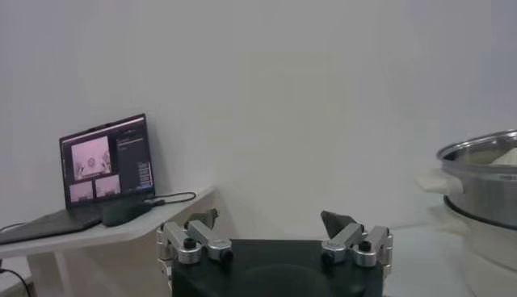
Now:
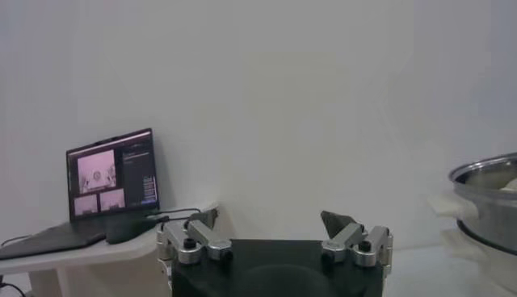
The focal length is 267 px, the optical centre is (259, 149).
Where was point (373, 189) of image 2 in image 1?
[365, 171]
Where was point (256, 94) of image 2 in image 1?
[249, 77]
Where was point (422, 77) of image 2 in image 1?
[415, 58]
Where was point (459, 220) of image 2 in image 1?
[445, 196]
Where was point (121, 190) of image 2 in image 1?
[116, 177]
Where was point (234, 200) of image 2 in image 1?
[229, 184]
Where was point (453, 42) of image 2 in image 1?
[446, 23]
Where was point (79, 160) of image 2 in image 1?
[73, 147]
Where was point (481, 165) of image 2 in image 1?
[468, 145]
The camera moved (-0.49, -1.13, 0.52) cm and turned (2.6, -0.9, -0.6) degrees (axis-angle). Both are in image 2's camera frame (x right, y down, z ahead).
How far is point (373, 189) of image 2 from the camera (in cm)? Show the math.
Match in image 1: (365, 171)
Lens distortion: small
With the camera's turn undone = (365, 171) rotated by (-2.6, 0.9, 0.6) degrees = (370, 185)
Parallax in y = 185 − 189 = -4 px, too small to triangulate
Estimated depth ≈ 67.7 cm
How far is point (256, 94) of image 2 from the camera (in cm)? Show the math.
Match in image 1: (249, 77)
Lens distortion: small
With the camera's turn undone = (249, 77) rotated by (-2.6, 0.9, 0.6) degrees = (254, 90)
Parallax in y = 90 − 94 = -4 px, too small to triangulate
Estimated depth ≈ 76.2 cm
